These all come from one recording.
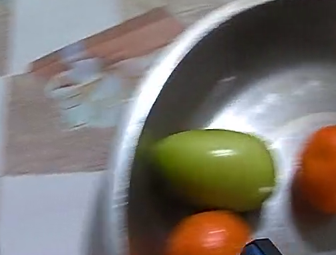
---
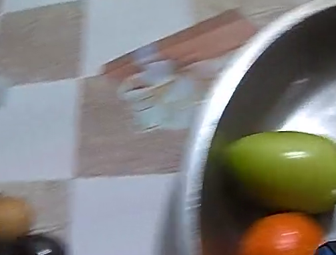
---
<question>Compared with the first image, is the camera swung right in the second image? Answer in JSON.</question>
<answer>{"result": "no"}</answer>
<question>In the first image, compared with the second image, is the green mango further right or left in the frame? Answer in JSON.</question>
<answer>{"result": "left"}</answer>
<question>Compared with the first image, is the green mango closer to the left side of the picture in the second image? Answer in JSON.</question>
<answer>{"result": "no"}</answer>
